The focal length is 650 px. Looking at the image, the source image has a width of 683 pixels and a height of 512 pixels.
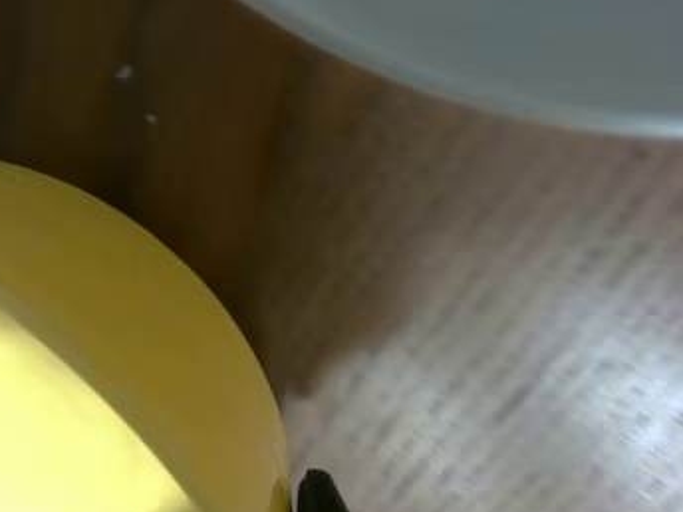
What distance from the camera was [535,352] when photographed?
0.348 feet

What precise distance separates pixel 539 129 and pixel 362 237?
0.029m

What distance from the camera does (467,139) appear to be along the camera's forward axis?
0.313ft

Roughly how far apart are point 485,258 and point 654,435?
43mm

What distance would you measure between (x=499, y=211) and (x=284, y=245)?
33 millimetres

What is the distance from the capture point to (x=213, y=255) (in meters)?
0.103

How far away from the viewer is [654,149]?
0.095 m

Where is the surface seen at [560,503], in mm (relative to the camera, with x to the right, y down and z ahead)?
(38, 44, 115)

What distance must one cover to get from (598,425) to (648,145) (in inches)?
1.82

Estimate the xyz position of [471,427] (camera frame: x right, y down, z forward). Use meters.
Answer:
(0.022, 0.029, 0.111)

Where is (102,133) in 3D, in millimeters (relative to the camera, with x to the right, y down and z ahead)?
(-37, -19, 97)

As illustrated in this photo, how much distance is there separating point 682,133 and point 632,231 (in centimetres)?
1.5

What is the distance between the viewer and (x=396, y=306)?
0.342ft

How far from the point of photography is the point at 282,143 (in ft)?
0.317

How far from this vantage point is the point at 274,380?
0.359 ft

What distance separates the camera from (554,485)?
114mm

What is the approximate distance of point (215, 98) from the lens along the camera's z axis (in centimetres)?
9.5

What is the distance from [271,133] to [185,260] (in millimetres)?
25
